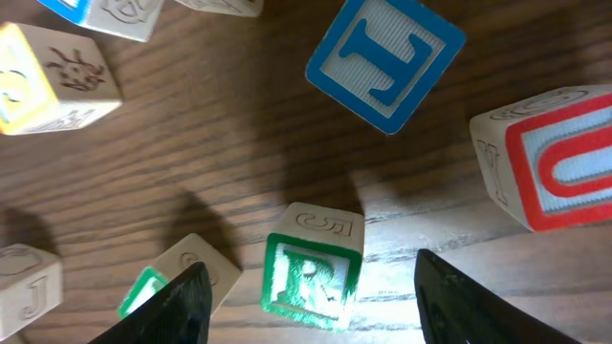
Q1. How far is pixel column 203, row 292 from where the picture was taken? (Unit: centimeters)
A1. 9.0 centimeters.

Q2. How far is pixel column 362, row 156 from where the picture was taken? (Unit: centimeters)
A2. 11.5 centimeters.

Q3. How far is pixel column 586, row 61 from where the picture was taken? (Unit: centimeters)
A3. 9.4 centimeters.

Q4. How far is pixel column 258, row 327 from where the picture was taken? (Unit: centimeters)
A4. 14.2 centimeters.

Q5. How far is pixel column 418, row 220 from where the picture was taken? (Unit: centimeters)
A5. 11.6 centimeters.

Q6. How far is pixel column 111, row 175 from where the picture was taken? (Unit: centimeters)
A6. 14.3 centimeters.

